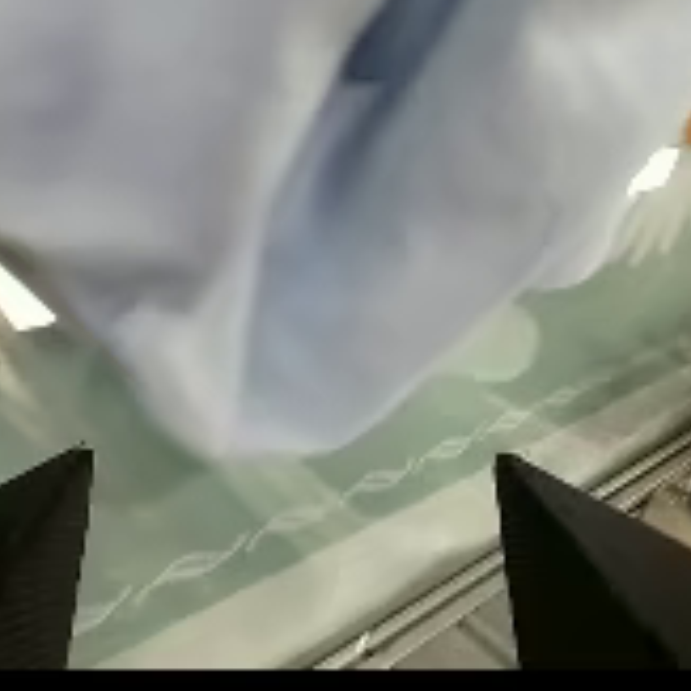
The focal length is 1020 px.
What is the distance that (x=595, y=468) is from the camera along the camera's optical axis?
45.7 cm

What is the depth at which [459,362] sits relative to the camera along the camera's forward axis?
29.9 centimetres

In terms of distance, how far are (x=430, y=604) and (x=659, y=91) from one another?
195mm

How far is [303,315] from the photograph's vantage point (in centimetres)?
22.9

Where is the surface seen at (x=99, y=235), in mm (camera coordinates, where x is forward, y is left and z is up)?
(172, 42, 19)

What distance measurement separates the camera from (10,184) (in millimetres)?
153

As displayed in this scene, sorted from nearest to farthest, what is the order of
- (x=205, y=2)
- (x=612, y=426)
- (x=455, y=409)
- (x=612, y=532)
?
1. (x=612, y=532)
2. (x=205, y=2)
3. (x=455, y=409)
4. (x=612, y=426)

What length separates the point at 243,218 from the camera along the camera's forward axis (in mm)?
197

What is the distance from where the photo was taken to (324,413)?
0.257 meters

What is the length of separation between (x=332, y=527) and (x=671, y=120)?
0.163m

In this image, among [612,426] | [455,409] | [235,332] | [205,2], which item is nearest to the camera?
[205,2]

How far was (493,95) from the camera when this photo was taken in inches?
9.39

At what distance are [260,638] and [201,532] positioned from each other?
68 mm

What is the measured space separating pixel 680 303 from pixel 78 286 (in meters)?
0.309

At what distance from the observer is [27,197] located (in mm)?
157

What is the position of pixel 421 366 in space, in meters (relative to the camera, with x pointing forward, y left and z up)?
(0.282, -0.021, -0.006)

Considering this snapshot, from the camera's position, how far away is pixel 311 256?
219 millimetres

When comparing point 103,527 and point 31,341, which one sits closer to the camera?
point 31,341

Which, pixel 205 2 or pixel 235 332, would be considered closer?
pixel 205 2

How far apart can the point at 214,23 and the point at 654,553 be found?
4.45 inches

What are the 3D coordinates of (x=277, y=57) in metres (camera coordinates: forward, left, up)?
(0.181, 0.012, 0.052)

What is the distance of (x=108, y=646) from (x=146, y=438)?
6.2 centimetres
